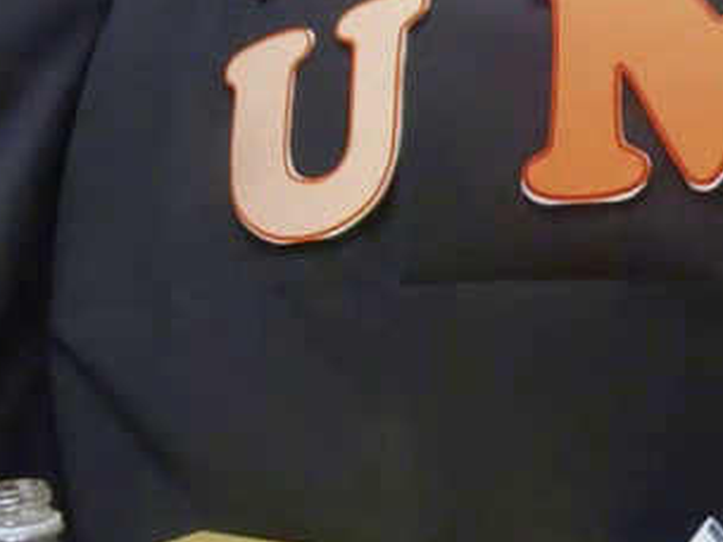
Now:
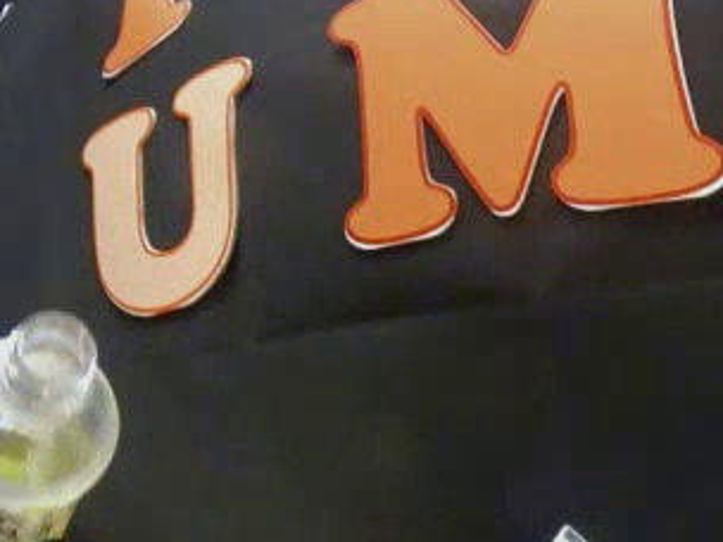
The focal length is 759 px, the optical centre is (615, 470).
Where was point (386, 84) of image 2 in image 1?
[584, 35]
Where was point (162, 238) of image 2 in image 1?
[310, 165]
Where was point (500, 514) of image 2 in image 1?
[639, 496]
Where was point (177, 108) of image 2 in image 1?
[340, 32]
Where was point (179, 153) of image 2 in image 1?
[338, 79]
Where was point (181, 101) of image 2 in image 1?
[346, 25]
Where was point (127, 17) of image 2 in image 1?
out of view
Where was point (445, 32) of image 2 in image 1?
out of view
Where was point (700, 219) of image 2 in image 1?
out of view
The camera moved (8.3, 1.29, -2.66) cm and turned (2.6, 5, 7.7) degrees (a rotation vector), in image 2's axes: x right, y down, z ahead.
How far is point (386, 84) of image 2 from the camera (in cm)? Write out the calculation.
In image 1: (584, 35)
Lens distortion: too large to triangulate
Estimated depth ≈ 61.9 cm
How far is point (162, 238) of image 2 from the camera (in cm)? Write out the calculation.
In image 1: (310, 165)
Lens distortion: too large to triangulate
Estimated depth ≈ 72.4 cm
